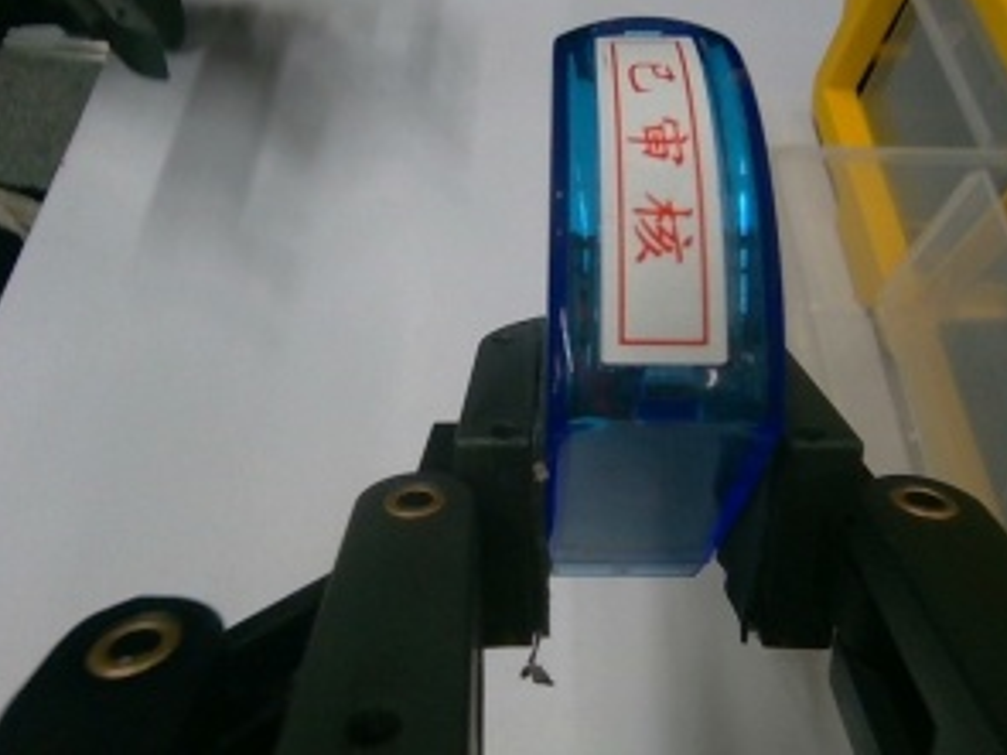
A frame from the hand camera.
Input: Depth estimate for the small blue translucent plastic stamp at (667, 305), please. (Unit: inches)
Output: 2.8
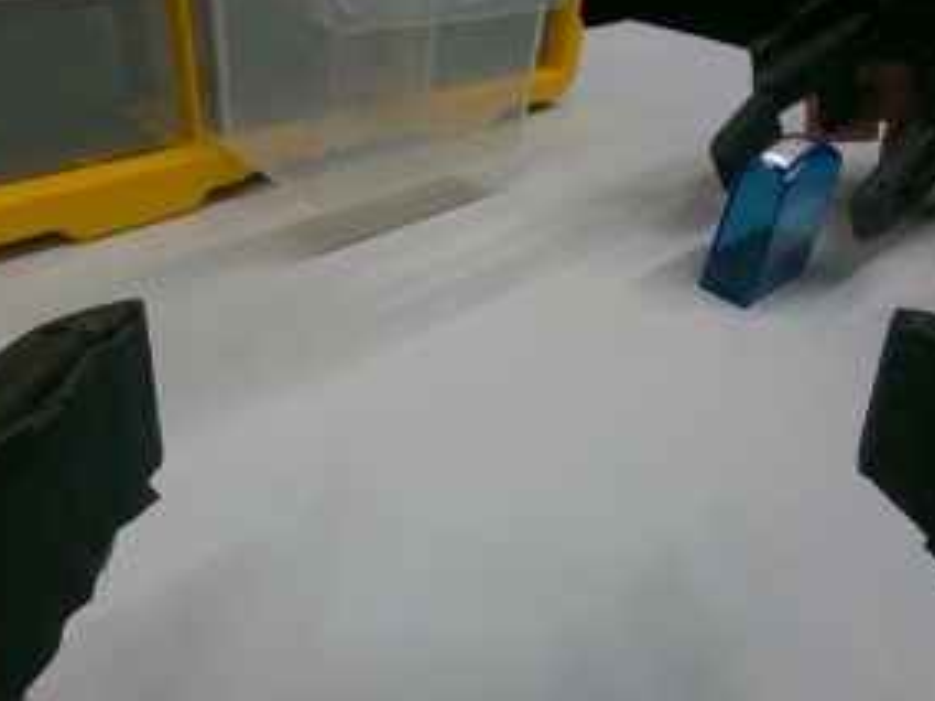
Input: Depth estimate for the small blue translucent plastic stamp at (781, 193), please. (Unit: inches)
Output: 9.9
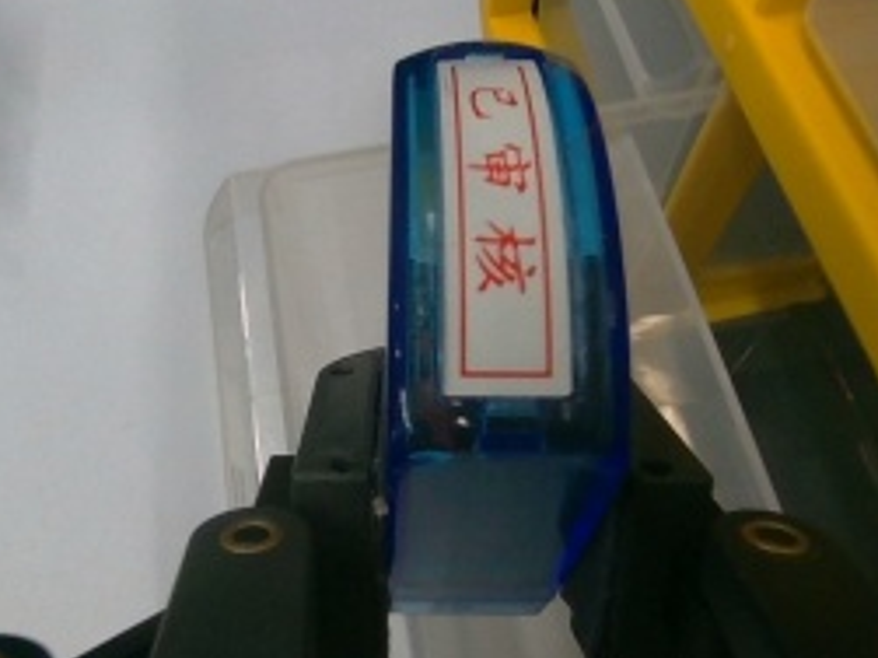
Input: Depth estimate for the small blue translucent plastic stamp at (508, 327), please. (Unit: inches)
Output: 2.8
